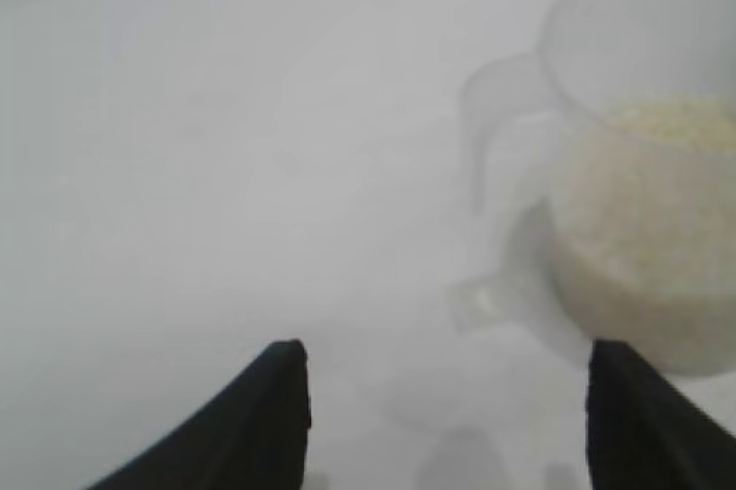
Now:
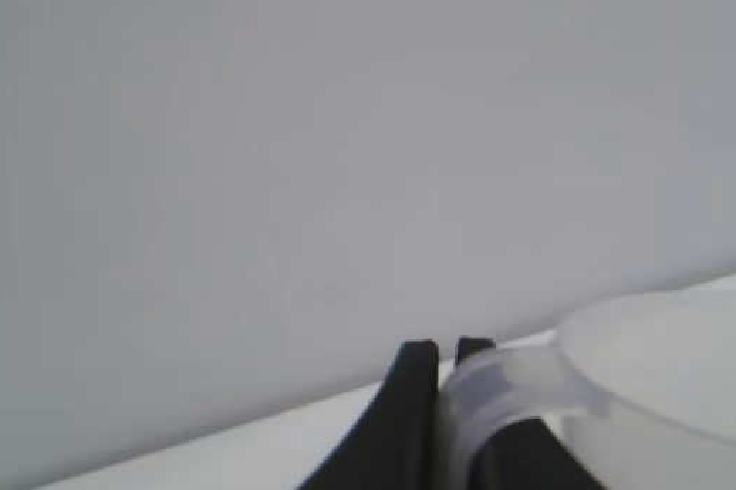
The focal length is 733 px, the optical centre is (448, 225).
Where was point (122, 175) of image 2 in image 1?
out of view
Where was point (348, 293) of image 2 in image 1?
out of view
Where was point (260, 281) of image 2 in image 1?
out of view
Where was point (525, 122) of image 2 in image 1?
out of view
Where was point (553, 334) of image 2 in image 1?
out of view
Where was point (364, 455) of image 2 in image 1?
on the gripper
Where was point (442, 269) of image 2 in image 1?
out of view
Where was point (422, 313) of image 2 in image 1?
out of view
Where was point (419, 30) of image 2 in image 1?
out of view
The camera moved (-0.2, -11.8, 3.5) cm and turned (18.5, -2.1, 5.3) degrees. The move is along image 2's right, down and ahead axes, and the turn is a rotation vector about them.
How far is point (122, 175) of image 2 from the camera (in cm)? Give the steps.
Same point in image 1: out of view, so can't triangulate
Depth ≈ 30.5 cm
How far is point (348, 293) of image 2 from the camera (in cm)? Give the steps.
Same point in image 1: out of view, so can't triangulate
Depth ≈ 36.1 cm
